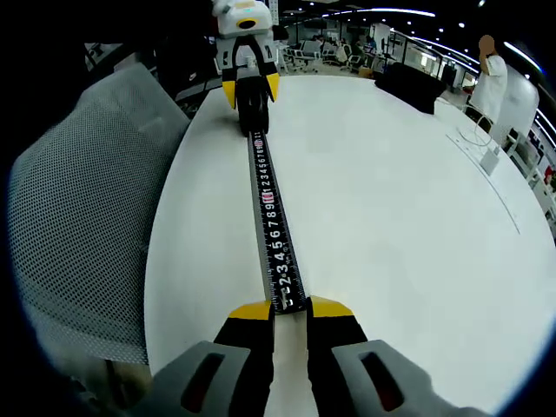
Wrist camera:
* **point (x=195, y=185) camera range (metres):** 0.207
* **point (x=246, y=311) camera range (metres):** 0.090
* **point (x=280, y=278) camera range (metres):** 0.125
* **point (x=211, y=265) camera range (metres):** 0.148
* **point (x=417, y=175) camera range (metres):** 0.206
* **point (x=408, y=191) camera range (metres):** 0.188
